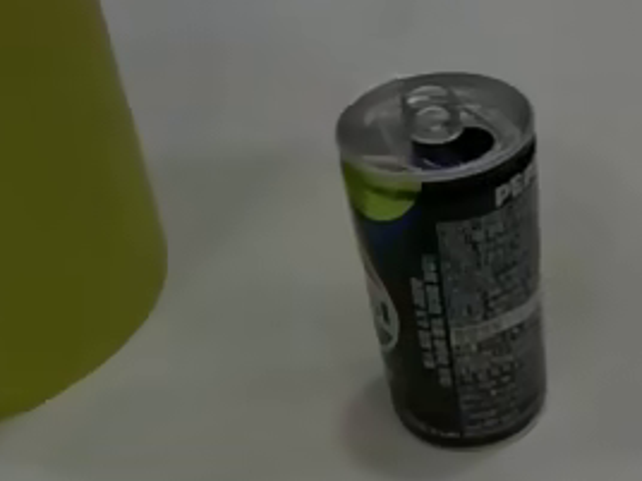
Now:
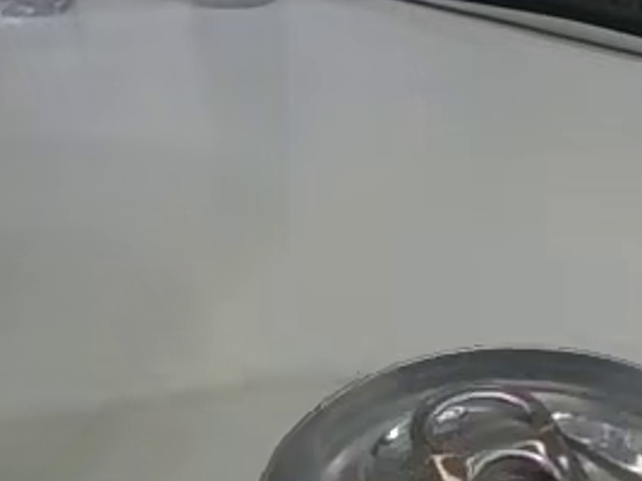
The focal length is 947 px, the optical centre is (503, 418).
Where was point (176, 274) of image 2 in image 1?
[336, 65]
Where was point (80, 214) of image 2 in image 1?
[273, 23]
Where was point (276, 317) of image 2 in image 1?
hidden
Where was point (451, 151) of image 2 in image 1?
out of view
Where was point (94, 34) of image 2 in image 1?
out of view
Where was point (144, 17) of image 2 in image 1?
out of view
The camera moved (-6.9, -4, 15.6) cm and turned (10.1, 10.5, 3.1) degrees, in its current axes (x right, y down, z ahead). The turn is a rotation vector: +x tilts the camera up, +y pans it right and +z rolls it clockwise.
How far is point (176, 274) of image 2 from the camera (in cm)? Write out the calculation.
Same point in image 1: (336, 65)
Lens distortion: small
Corrected for the turn = (336, 65) rotated by (-10.1, -10.5, -3.1) degrees = (147, 247)
Shift in x = 147 - 176 = -29 px
Pixels from centre = 147 - 503 = -356 px
Depth = (focal length * move right - pixels from centre * move ahead) / shift = (947 * (-6.9) - (-356) * 15.6) / (-29) = (-6534.3 - (-5553.6)) / (-29) = -980.7 / (-29) = 33.8 cm
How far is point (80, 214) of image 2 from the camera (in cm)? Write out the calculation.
Same point in image 1: (273, 23)
Lens distortion: small
Corrected for the turn = (273, 23) rotated by (-10.1, -10.5, -3.1) degrees = (80, 207)
Shift in y = 207 - 214 = -7 px, too small to triangulate
Estimated depth ≈ 37.5 cm
